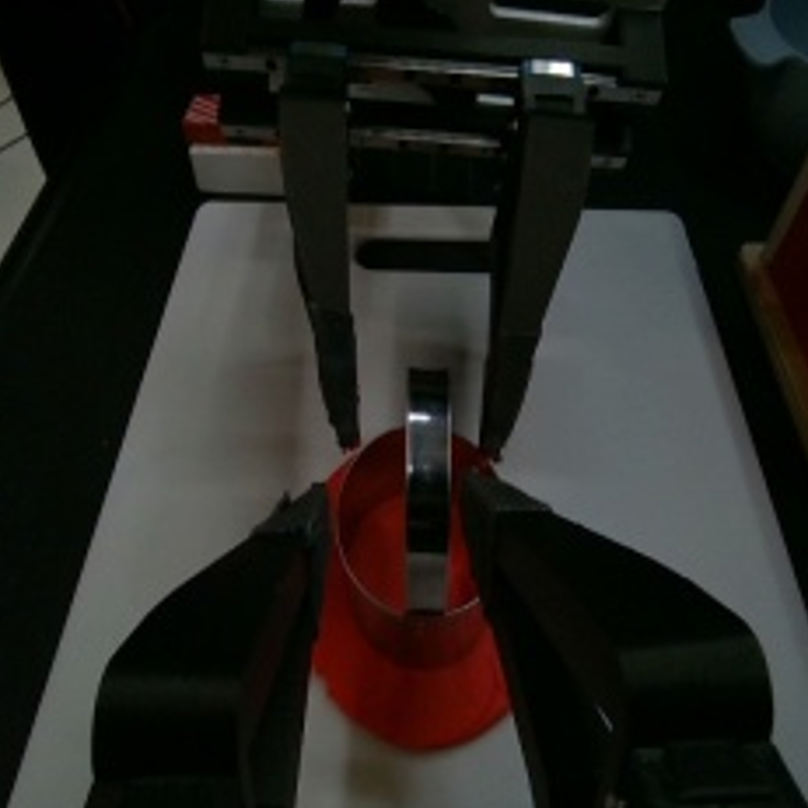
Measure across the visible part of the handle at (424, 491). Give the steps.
Actual size ~ 1.2 cm
Edge pixels: (407, 491), (449, 491)
Size in the image = 449 - 407 = 42 px
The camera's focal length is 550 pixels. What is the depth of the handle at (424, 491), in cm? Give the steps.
Distance from the camera = focal length * actual size / size in the image = 550 * 1.2 / 42 = 15.7 cm
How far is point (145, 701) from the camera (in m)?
0.070
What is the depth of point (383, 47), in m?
0.158
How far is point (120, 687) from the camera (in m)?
0.071
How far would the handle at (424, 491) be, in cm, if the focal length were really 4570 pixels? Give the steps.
Distance from the camera = focal length * actual size / size in the image = 4570 * 1.2 / 42 = 130.6 cm
